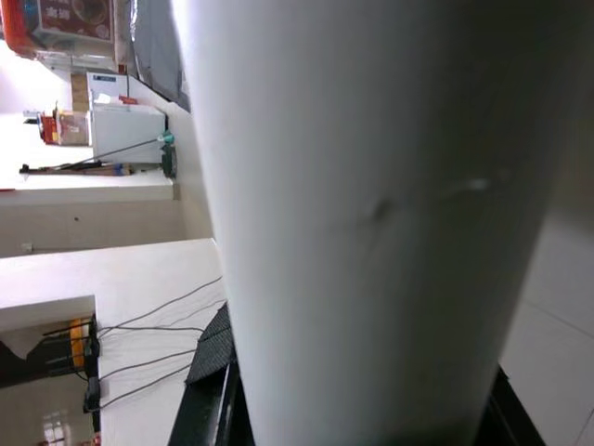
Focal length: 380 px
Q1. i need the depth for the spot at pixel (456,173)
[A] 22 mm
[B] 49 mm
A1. B

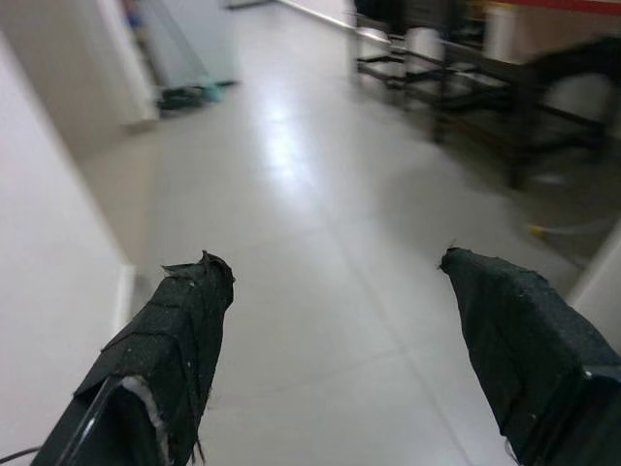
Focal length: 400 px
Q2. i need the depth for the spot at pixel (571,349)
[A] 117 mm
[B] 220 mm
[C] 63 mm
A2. C

